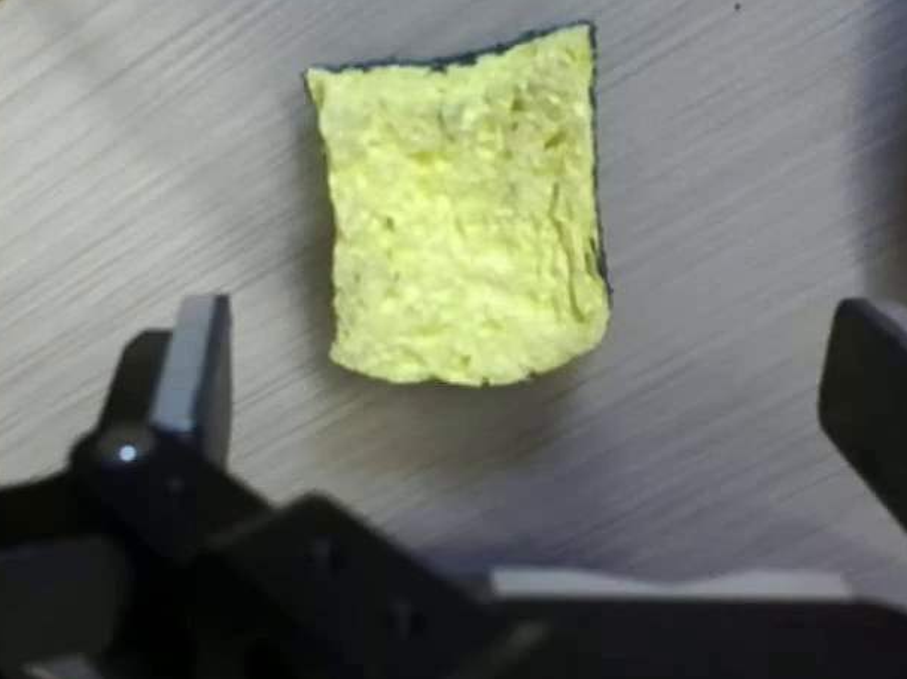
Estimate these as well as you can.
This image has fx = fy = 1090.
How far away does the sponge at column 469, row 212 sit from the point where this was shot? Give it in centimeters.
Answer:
20 centimeters.
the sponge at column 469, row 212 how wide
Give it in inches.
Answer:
Looks like 2 inches.
